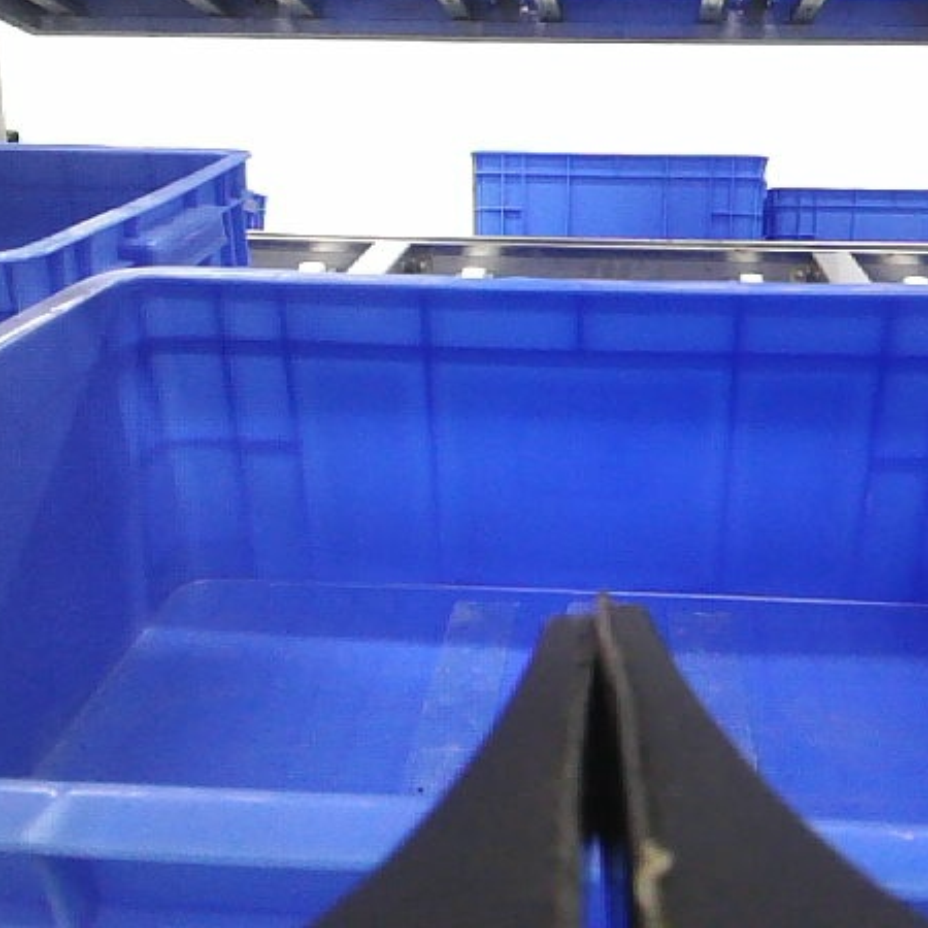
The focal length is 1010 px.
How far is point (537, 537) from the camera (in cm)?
49.5
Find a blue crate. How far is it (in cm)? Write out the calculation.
Location: (526, 194)
Endpoints: (474, 194), (763, 198)
Span in the image = √((763 − 474)² + (198 − 194)²) = 289 px
Real span ≈ 42.7 cm
Distance = focal length × real span / span in the image = 1010 × 42.7 / 289 = 149.2 cm
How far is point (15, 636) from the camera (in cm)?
37.5
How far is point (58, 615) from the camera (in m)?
0.404
